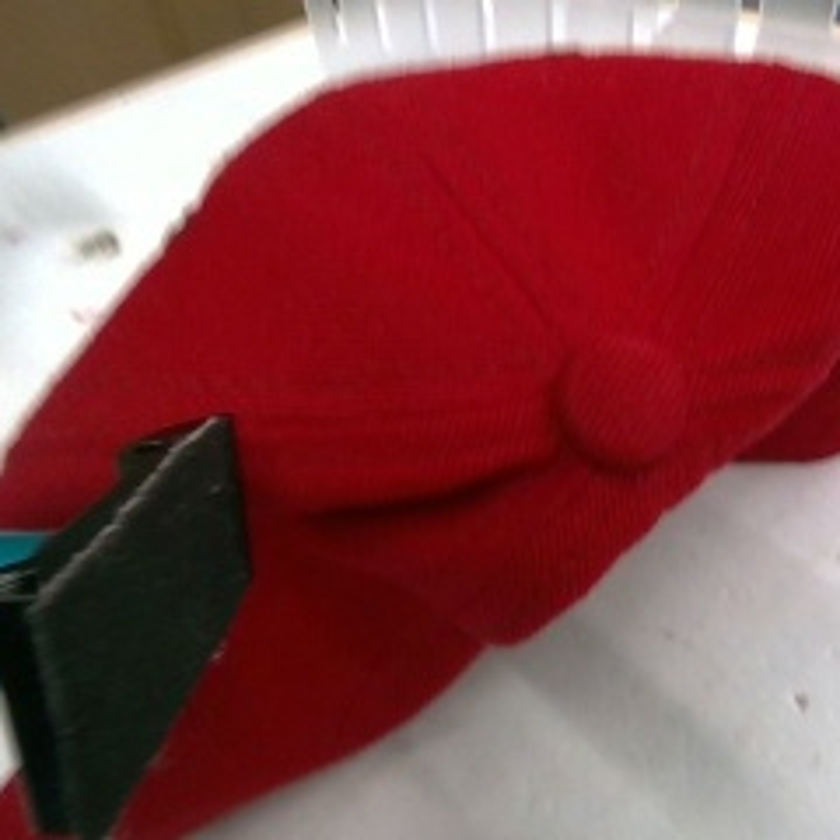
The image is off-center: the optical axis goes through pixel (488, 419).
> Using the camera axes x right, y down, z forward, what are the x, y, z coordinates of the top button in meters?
(0.017, -0.002, 0.096)
